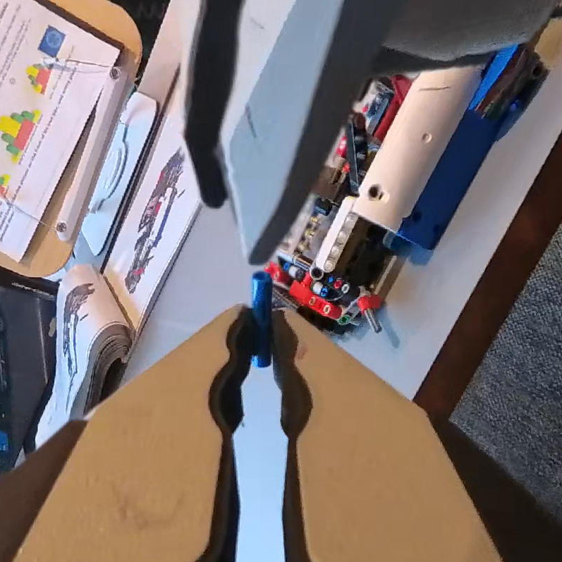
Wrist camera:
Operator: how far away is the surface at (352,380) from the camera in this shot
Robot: 10.3 cm
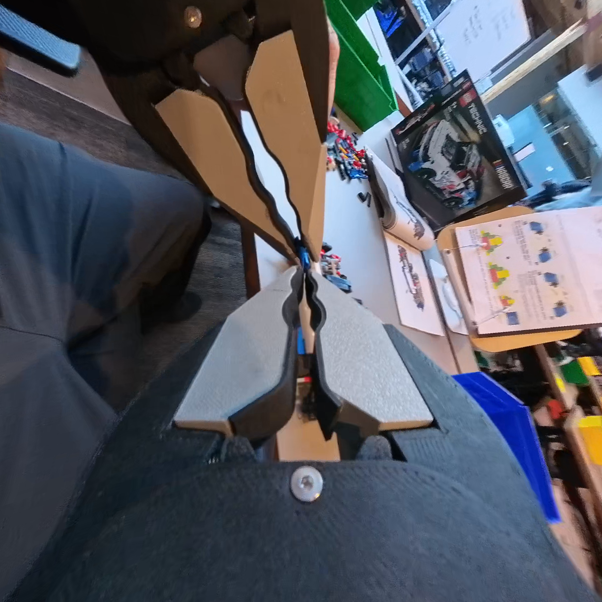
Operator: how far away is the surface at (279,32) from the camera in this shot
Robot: 10.1 cm
